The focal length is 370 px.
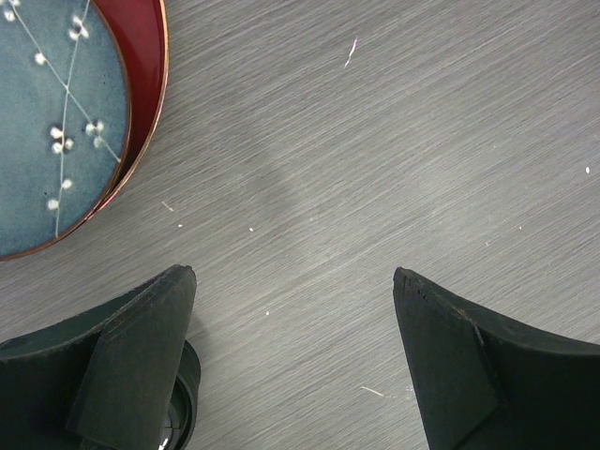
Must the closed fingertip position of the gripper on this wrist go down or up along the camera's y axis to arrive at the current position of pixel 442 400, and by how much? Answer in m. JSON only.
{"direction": "down", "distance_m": 0.029}

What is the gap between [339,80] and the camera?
0.945 ft

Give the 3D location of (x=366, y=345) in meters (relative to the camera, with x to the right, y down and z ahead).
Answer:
(0.058, 0.106, 0.329)

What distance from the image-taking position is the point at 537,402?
0.200 feet

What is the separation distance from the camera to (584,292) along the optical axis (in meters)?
0.351

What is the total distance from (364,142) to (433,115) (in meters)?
0.063

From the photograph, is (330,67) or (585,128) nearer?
(330,67)

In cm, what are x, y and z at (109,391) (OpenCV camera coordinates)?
(-4.3, 3.7, 8.1)

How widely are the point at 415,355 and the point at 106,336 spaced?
9.2 centimetres

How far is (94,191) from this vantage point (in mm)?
248

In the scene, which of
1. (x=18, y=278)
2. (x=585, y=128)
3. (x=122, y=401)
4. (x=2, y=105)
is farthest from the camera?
(x=585, y=128)

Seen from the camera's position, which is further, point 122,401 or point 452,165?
point 452,165

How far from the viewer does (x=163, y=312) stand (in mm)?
114

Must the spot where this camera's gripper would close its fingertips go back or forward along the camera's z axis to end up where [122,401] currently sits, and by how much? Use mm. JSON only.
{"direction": "back", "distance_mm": 62}

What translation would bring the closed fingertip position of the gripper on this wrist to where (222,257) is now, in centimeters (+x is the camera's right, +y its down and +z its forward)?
(-6.0, 0.6, 14.9)

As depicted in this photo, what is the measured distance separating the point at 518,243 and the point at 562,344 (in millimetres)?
301

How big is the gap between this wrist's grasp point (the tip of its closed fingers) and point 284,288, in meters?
0.164

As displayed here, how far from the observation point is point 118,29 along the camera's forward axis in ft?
0.840

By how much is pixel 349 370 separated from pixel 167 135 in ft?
0.825

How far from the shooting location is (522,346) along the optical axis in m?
0.067

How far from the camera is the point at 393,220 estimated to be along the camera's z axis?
31.3 cm

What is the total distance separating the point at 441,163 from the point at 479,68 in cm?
8.3

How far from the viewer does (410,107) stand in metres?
0.299

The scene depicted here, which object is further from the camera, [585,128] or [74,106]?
[585,128]

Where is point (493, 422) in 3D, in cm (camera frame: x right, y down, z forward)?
(3.9, 4.0, 7.4)

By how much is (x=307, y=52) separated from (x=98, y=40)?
0.144 m

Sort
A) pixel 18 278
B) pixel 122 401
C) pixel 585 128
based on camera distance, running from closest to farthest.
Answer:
pixel 122 401 → pixel 18 278 → pixel 585 128
